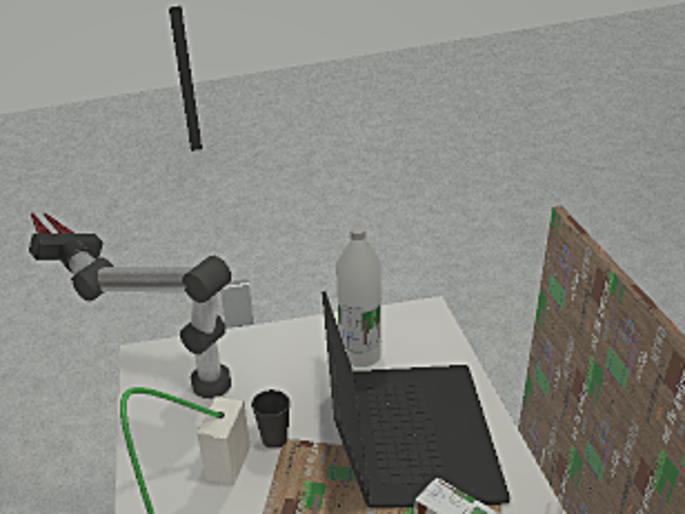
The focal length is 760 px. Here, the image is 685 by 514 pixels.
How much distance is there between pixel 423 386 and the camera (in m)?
1.565

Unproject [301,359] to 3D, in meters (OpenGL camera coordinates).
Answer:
(-0.089, -0.226, -1.660)

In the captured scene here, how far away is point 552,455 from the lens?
195.8 centimetres

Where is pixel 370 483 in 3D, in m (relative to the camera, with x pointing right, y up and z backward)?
(0.049, -0.403, -1.353)

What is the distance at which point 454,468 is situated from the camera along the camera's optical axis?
138.4 cm

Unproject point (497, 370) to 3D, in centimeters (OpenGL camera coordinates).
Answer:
(53.2, -41.0, -281.8)

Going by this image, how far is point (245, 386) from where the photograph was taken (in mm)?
1590

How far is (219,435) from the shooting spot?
1.302 metres

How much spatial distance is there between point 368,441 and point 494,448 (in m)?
0.223

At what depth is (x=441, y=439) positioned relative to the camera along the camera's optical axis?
4.734ft

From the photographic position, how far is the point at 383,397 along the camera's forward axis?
1.538m

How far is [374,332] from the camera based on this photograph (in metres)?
1.598

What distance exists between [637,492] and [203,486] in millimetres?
847

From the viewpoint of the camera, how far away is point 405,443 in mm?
1434
